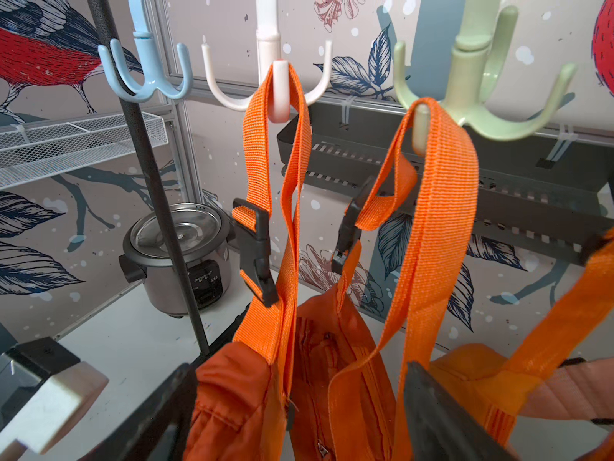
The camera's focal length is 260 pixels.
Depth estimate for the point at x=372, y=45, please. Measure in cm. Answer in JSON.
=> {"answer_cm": 41.6}
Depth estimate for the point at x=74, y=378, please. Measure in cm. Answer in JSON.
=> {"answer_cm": 14.4}
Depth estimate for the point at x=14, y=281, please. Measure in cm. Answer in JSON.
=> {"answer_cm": 48.5}
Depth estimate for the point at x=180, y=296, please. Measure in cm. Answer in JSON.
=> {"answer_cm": 52.0}
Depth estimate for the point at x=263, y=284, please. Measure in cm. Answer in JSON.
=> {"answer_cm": 20.5}
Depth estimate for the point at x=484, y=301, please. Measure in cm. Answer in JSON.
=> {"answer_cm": 51.1}
